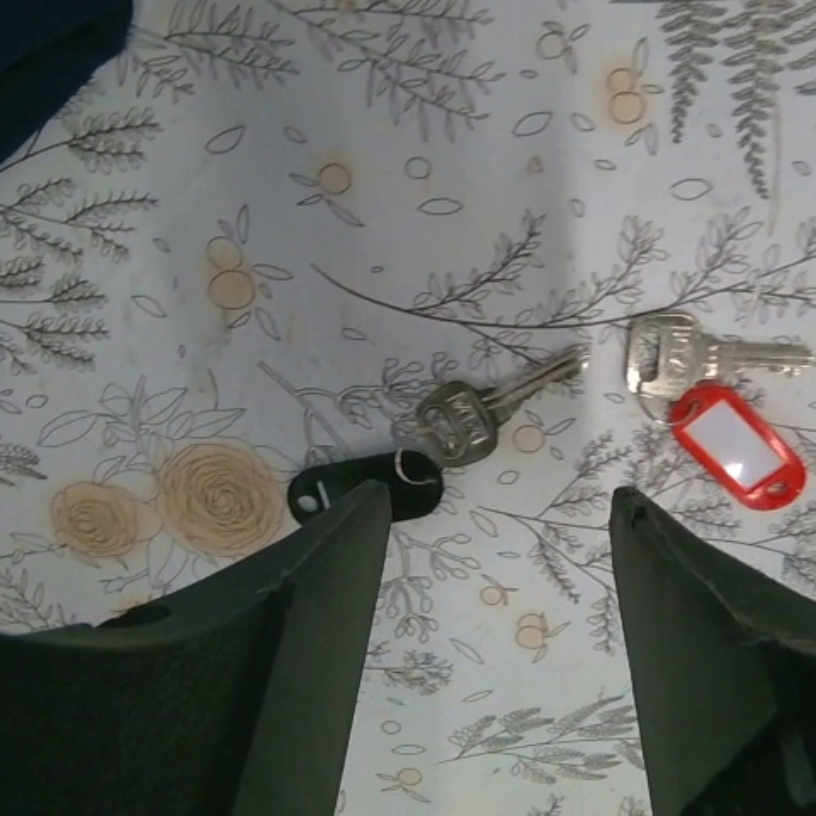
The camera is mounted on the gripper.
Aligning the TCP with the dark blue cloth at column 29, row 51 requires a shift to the left.
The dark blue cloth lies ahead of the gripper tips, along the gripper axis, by eight centimetres.
